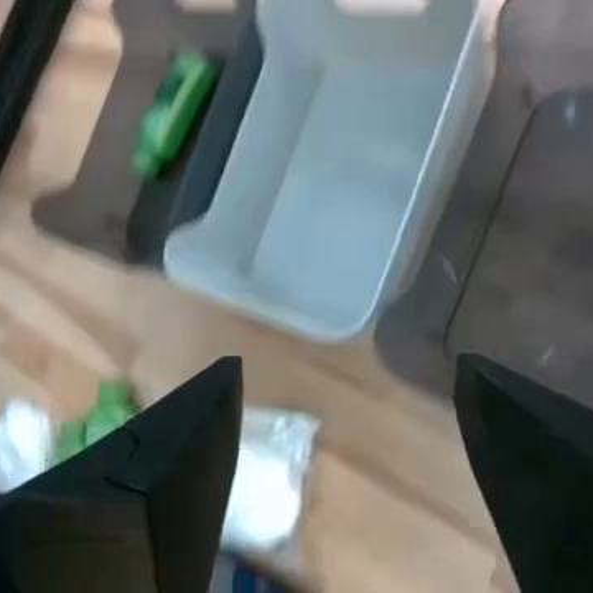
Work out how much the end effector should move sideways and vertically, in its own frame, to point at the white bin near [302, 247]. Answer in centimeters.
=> 1.6 cm to the left, 4.2 cm down.
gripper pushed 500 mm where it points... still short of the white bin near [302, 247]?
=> No.
